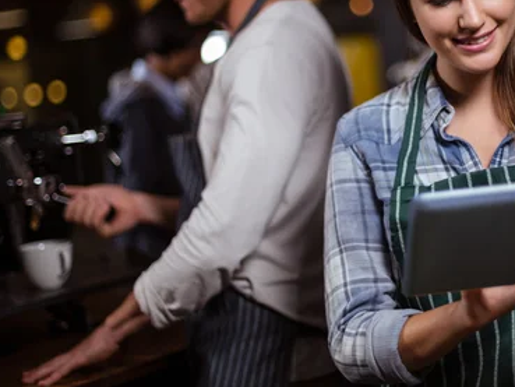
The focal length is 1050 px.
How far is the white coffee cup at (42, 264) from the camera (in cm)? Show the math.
Edges: (18, 253), (73, 253)
Real span ≈ 11.1 cm
Span in the image = 73 - 18 = 55 px
Distance from the camera = focal length × real span / span in the image = 1050 × 11.1 / 55 = 211.9 cm
